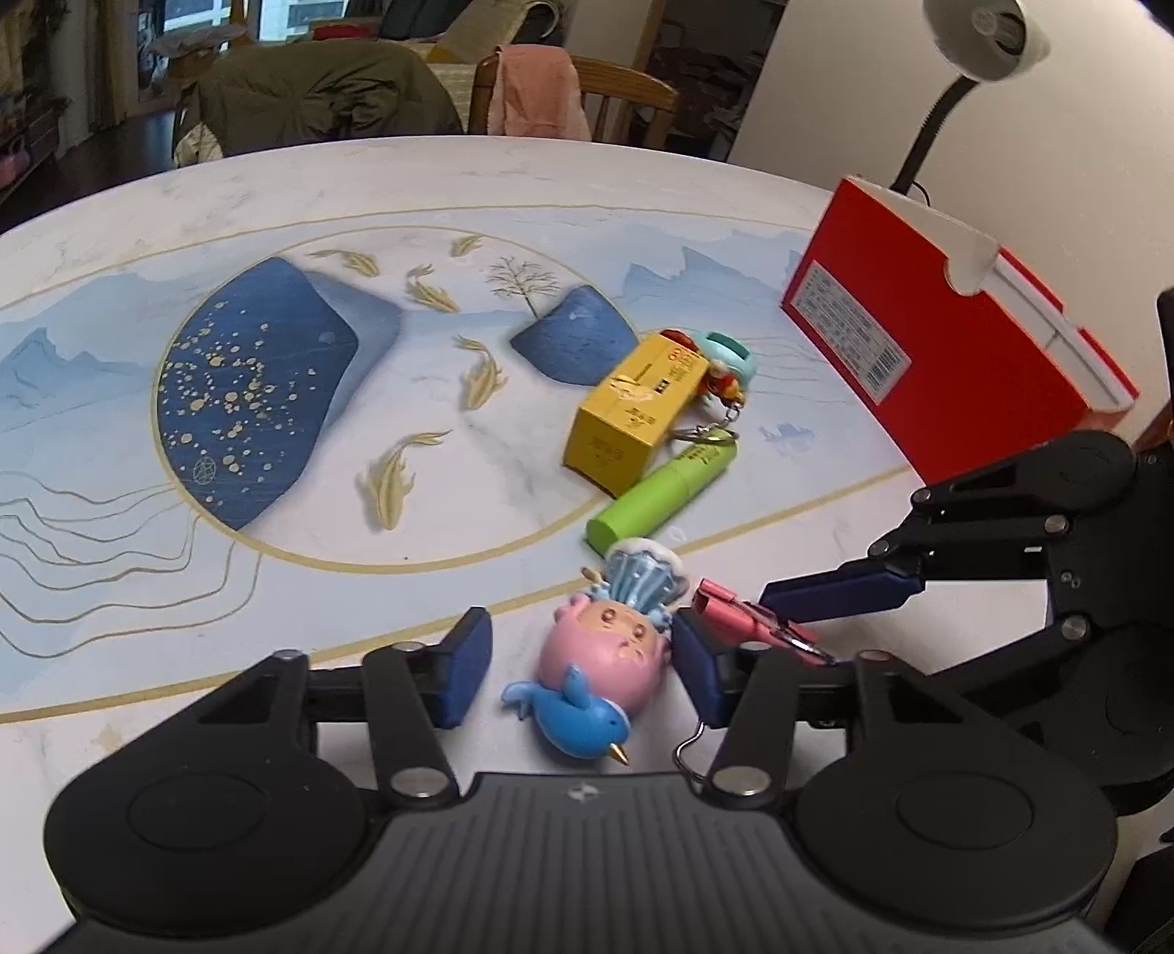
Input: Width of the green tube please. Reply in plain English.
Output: A gripper closing on the green tube needs an opening of about 18 millimeters.
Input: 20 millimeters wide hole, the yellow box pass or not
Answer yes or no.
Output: no
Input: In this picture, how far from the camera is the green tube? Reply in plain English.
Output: The camera sees the green tube at a depth of 216 millimeters.
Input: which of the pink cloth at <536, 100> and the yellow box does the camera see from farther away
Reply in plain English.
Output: When the pink cloth at <536, 100> and the yellow box are compared by camera distance, the farther is the pink cloth.
